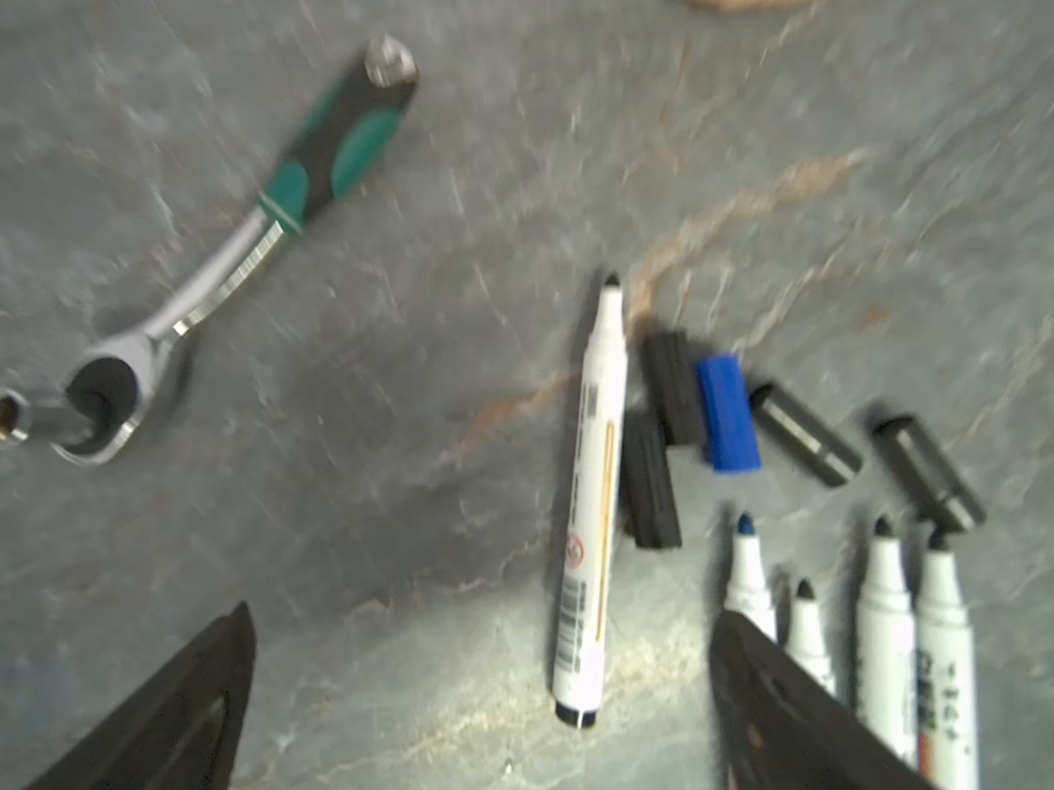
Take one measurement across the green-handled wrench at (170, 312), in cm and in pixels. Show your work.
Actual size: about 13.9 cm
Opposite edges: (32, 437), (412, 97)
Apparent size = sqrt((412 - 32)^2 + (437 - 97)^2) = 510 px
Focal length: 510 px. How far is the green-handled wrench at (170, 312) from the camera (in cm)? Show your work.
Depth = focal length * actual size / apparent size = 510 * 13.9 / 510 = 13.9 cm
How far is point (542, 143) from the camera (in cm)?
17.6
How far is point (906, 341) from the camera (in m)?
0.174
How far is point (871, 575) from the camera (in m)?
0.158
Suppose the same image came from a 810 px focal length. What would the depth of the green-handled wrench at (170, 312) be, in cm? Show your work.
Depth = focal length * actual size / apparent size = 810 * 13.9 / 510 = 22.1 cm
